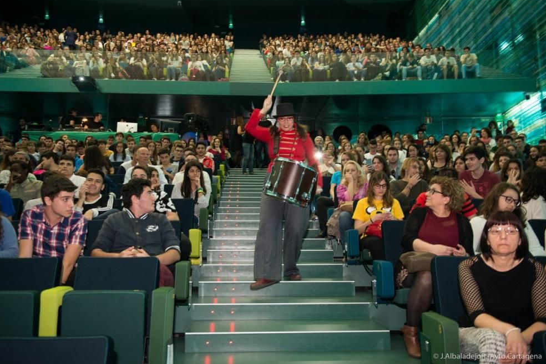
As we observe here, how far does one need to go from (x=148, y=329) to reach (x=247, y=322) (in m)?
1.33

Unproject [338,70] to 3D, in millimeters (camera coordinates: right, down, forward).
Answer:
(1857, -3142, 14850)

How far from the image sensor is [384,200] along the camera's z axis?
196 inches

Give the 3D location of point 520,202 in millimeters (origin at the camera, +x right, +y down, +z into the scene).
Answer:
(1863, 157, 3963)

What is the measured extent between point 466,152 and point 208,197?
2.99 metres

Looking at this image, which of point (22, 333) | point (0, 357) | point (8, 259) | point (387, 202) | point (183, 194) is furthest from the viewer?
point (183, 194)

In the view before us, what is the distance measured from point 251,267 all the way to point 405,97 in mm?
11490

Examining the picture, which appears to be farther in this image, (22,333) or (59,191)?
(59,191)

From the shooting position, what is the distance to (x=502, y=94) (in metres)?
14.4

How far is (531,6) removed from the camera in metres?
12.3

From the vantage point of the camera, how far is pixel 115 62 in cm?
1485

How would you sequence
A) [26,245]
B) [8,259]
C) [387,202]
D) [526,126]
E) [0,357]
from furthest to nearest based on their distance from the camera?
[526,126], [387,202], [26,245], [8,259], [0,357]

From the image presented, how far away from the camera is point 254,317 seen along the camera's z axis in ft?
13.9

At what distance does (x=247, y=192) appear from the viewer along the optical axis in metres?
8.67

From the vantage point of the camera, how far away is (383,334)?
12.6ft

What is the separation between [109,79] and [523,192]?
1251 cm

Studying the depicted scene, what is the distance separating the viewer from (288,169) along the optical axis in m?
4.12

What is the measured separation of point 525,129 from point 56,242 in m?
12.8

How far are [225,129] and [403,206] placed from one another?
34.0 feet

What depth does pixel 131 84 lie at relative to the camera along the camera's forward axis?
14.9m

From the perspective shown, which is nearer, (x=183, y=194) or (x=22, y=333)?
(x=22, y=333)

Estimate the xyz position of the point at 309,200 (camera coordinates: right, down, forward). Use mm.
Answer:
(298, 146, 4250)
